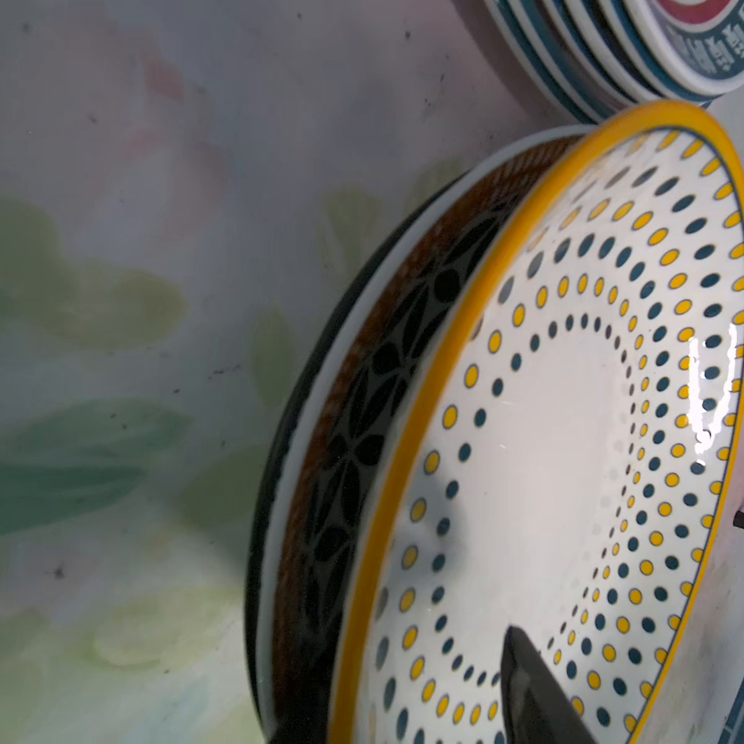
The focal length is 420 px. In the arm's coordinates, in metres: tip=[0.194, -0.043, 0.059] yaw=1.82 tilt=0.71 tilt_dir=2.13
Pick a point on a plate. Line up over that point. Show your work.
Plate: pixel (547, 507)
Where the gripper would land: (386, 592)
Gap right in the picture: about 0.075 m
Gap up in the picture: about -0.006 m, ignoring height (the point only appears above the landing spot because of the viewpoint)
Picture right, in the arm's axes = (cos(yaw), sin(yaw)) = (cos(1.82), sin(1.82)) = (-0.247, 0.969)
Picture up, in the arm's axes = (-sin(yaw), cos(yaw)) = (-0.969, -0.247)
Move = gap right * picture right + gap up * picture up = 0.075 * (-0.247, 0.969) + (-0.006) * (-0.969, -0.247) = (-0.013, 0.074) m
Goal = tip + move = (0.194, -0.043) + (-0.013, 0.074) = (0.181, 0.031) m
Distance to move = sqrt((-0.013)^2 + 0.074^2) = 0.075 m
Lined up to begin with (within 0.02 m)? 0.075 >= 0.02, so no
